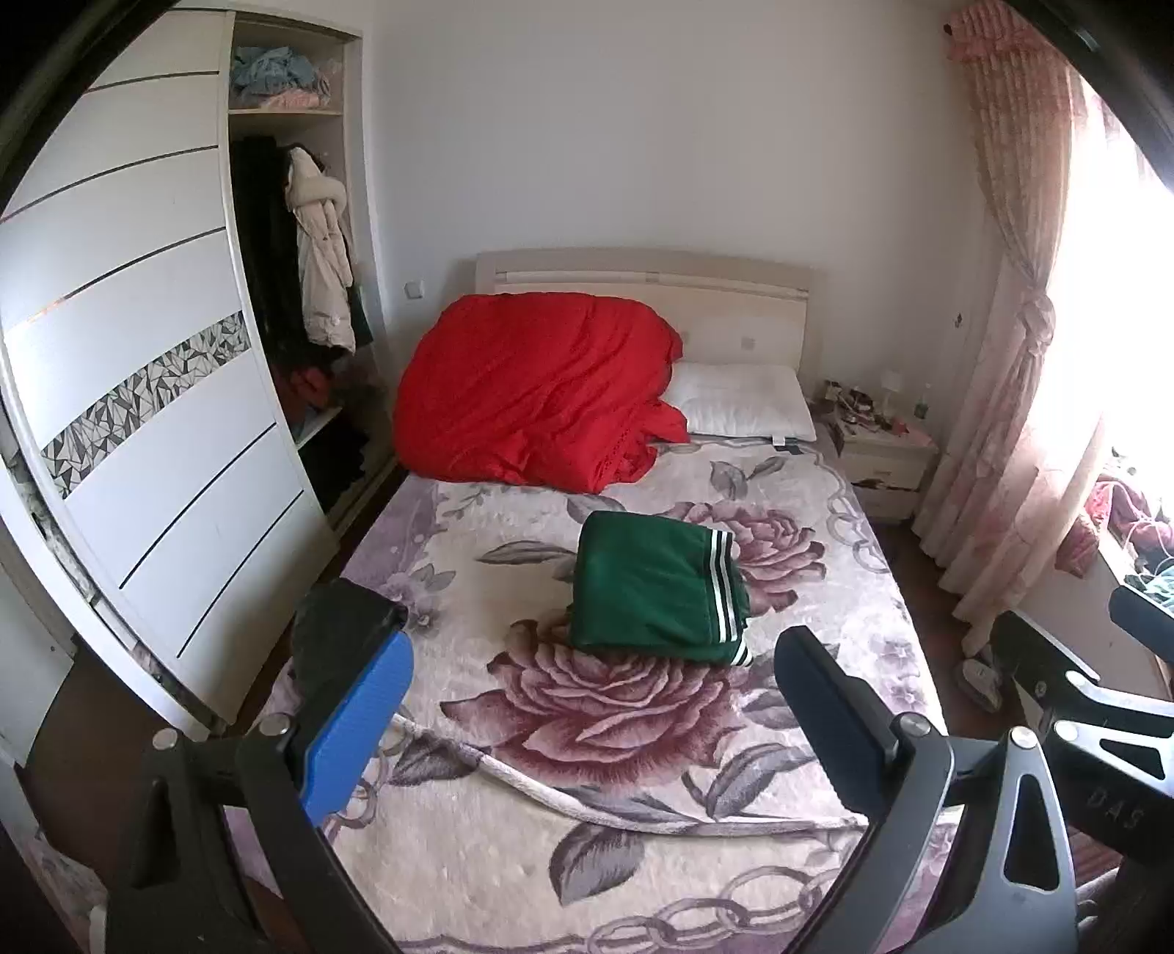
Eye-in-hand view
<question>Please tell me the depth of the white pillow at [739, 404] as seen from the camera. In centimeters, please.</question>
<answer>I'd estimate 141.1 centimeters.</answer>
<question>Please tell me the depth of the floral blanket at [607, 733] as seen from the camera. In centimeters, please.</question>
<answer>I'd estimate 61.9 centimeters.</answer>
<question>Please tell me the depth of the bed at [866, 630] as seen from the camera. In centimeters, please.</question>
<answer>I'd estimate 75.9 centimeters.</answer>
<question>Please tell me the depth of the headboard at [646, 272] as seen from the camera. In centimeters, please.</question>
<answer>I'd estimate 150.9 centimeters.</answer>
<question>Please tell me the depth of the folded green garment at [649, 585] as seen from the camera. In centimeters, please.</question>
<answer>I'd estimate 76.9 centimeters.</answer>
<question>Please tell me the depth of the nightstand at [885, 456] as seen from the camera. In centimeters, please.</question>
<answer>I'd estimate 147.3 centimeters.</answer>
